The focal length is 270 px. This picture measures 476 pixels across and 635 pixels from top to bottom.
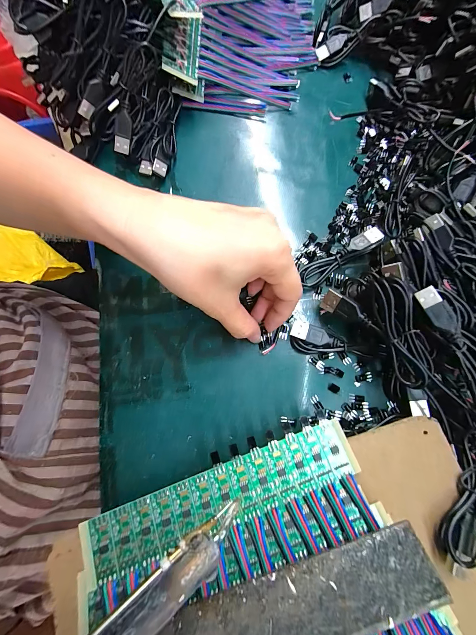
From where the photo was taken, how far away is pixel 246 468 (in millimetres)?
170

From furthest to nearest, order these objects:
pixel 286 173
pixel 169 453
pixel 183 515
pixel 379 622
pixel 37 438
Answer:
pixel 286 173
pixel 37 438
pixel 169 453
pixel 183 515
pixel 379 622

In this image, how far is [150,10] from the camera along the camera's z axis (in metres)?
0.237

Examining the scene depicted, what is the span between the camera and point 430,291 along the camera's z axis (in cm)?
18.2

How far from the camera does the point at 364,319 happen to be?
0.646 ft

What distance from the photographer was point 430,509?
0.545 feet

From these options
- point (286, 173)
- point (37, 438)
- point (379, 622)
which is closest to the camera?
point (379, 622)

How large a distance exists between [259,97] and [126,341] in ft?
0.914

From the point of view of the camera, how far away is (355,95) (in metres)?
0.295

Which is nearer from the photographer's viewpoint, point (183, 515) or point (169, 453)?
point (183, 515)

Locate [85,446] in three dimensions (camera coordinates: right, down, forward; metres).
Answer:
(-0.146, 0.123, 0.262)

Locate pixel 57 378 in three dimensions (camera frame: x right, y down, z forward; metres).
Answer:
(-0.169, 0.057, 0.256)

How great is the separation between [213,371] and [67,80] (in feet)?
0.892

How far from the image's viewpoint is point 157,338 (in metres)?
0.222

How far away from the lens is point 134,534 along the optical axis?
15.8 cm

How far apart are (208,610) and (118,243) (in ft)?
0.613

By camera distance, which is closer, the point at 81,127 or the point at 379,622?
the point at 379,622

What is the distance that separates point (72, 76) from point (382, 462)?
37.6 cm

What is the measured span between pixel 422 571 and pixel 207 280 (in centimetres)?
17.4

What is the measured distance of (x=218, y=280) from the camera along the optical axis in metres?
0.156

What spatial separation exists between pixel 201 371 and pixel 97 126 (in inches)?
9.32

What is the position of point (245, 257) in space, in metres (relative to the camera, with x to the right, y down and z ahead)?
(0.004, -0.033, 0.151)

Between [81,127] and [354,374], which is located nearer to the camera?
[354,374]
